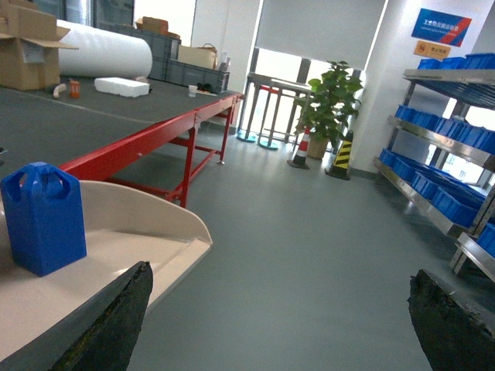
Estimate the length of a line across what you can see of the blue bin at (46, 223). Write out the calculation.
Actual size ≈ 9.8 cm
Edges: (35, 163), (55, 269)
Size in pixels = √((55 - 35)² + (269 - 163)²) = 108 px
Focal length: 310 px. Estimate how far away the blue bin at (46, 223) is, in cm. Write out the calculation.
Depth = focal length × actual size / size in pixels = 310 × 9.8 / 108 = 28.1 cm
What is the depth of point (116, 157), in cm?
110.5
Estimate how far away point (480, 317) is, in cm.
7.4
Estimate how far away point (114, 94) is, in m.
1.95
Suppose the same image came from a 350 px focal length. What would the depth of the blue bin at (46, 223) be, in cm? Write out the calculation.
Depth = focal length × actual size / size in pixels = 350 × 9.8 / 108 = 31.8 cm
